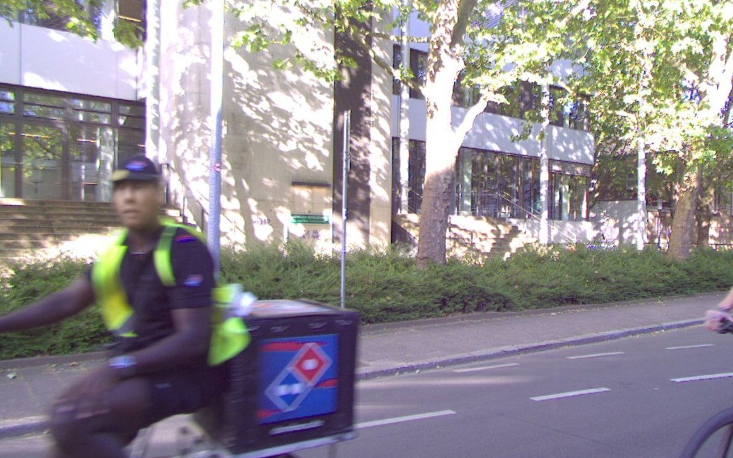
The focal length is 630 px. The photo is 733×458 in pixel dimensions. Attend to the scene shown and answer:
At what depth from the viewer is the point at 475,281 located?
11245mm

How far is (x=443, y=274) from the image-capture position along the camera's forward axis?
11026 mm

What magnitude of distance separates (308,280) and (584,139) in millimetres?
27019

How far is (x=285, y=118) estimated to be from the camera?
1791 cm

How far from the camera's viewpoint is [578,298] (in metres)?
13.1

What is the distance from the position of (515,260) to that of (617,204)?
105 feet

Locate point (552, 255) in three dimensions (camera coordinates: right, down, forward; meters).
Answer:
(4.38, 0.60, 14.29)

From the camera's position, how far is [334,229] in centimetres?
1878

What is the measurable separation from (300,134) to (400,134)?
14.9 ft

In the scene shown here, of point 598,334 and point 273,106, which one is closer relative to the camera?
point 598,334

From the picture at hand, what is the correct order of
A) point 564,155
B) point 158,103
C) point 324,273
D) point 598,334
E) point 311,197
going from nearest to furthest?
point 598,334
point 324,273
point 158,103
point 311,197
point 564,155

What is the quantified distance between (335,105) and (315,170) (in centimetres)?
200

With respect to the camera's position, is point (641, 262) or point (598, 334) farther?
point (641, 262)

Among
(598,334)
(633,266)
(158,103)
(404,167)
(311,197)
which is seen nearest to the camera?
(598,334)

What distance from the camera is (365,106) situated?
1946cm

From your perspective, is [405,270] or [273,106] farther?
[273,106]

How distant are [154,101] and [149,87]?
0.34m

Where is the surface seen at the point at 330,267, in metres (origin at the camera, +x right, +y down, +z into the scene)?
(-0.58, 0.65, 10.91)

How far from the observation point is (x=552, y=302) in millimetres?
12423

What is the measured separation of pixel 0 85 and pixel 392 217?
468 inches

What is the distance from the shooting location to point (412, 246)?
12.3 m

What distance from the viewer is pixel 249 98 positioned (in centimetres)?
1734

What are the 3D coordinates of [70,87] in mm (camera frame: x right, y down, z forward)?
(-8602, -4001, 19425)
